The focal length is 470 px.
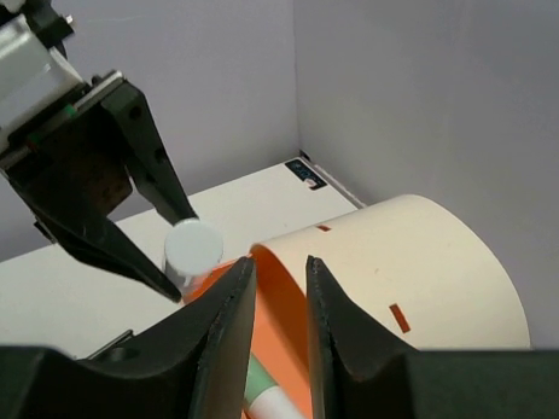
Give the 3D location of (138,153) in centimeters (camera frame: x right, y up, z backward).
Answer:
(-8.0, 3.1, -27.1)

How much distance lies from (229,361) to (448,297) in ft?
0.95

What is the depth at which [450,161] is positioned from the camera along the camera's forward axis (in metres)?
0.63

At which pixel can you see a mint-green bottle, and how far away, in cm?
(273, 397), 33.6 cm

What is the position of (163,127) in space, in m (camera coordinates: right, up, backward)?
(-0.202, 0.144, -0.840)

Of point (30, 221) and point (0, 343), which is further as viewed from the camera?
point (30, 221)

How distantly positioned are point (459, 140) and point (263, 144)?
45.3 centimetres

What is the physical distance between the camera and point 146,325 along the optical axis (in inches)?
25.76

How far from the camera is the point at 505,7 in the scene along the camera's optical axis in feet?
1.58

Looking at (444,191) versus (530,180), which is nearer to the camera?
(530,180)

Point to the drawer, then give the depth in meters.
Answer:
(277, 319), 0.425 meters

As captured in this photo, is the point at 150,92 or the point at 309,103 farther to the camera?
the point at 309,103

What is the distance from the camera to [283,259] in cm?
38.2

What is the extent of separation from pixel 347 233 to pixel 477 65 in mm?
285

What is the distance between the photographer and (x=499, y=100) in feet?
1.73

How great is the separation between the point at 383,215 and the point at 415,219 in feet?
0.10

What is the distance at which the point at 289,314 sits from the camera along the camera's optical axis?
0.42 meters

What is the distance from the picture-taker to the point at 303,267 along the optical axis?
1.216 feet

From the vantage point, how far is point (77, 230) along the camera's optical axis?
0.26 m
